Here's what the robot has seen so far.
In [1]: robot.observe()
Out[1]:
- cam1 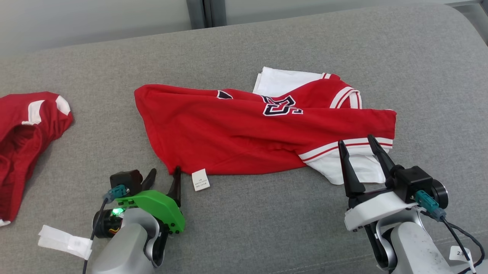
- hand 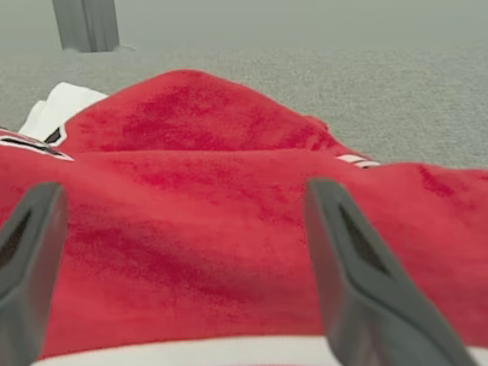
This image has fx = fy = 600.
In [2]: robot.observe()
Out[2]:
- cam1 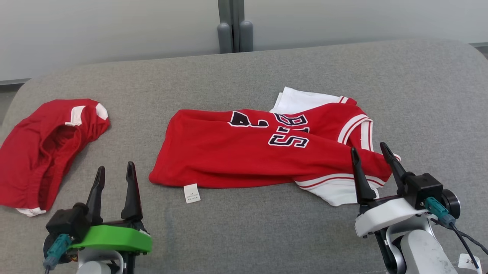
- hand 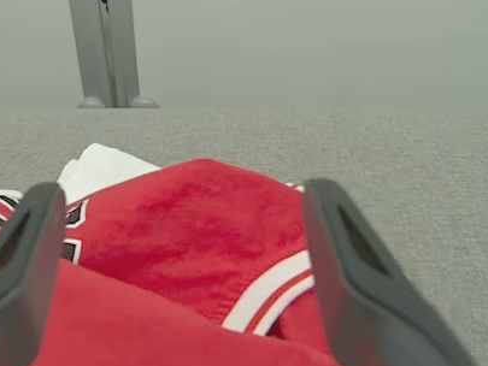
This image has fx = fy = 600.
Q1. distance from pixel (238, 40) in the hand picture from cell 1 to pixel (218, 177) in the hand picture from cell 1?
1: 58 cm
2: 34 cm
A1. 1

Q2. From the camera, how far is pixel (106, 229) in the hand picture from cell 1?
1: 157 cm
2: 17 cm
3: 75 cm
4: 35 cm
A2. 2

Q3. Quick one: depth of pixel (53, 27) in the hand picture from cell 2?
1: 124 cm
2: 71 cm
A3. 2

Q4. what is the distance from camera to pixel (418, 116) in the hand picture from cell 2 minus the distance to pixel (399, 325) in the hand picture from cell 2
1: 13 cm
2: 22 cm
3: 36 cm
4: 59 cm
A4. 3

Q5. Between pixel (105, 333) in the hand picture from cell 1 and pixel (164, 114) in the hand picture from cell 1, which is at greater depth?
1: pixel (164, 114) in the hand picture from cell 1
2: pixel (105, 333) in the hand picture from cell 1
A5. 1

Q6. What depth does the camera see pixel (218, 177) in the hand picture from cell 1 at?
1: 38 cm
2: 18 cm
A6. 2

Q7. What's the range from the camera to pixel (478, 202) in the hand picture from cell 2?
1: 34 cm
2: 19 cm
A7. 1

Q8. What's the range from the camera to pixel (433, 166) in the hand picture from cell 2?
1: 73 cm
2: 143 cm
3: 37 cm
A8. 3

